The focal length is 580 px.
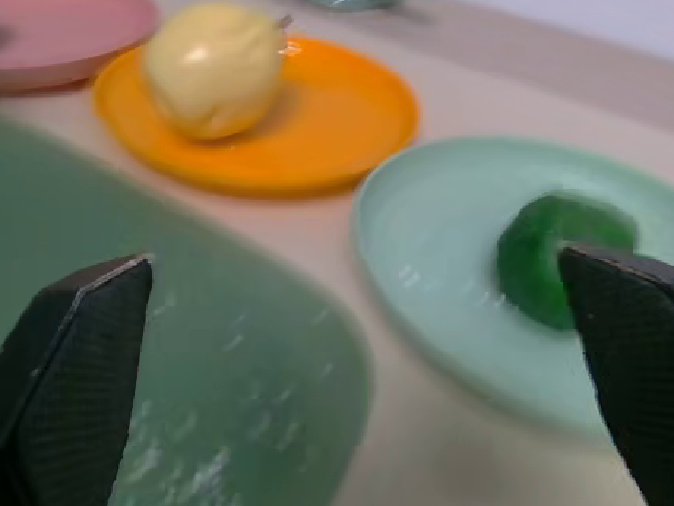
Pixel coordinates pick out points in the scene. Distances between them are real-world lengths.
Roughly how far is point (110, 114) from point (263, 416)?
0.689ft

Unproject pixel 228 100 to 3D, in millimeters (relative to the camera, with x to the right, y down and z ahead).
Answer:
(-57, -81, 298)

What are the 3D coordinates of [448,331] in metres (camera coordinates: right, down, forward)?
(0.044, 0.031, 0.232)

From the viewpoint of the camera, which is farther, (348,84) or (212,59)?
(348,84)

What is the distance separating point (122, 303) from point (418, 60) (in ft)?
1.414

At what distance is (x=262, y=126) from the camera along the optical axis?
1.121ft

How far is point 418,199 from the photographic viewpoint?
11.76 inches

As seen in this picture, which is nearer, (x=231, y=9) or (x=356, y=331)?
(x=356, y=331)

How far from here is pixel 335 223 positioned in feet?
0.931

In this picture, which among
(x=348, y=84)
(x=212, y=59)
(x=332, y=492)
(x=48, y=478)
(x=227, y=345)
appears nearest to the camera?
(x=48, y=478)

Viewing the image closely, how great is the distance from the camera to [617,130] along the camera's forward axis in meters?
0.419

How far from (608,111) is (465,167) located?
0.189 meters

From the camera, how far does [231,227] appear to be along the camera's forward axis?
0.269 m

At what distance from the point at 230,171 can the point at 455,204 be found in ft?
0.386

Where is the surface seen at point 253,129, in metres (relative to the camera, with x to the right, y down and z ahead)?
(-0.050, -0.074, 0.339)

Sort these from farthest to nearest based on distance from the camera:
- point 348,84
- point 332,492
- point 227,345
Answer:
point 348,84
point 227,345
point 332,492

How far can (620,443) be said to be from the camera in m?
0.086

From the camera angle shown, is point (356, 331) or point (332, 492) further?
point (356, 331)

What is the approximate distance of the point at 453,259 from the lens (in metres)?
0.270

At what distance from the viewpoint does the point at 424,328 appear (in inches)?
8.92

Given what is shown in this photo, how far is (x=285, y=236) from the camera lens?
27.0cm

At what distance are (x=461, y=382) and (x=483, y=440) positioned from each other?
0.024 meters

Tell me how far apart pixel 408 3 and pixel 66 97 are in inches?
15.02
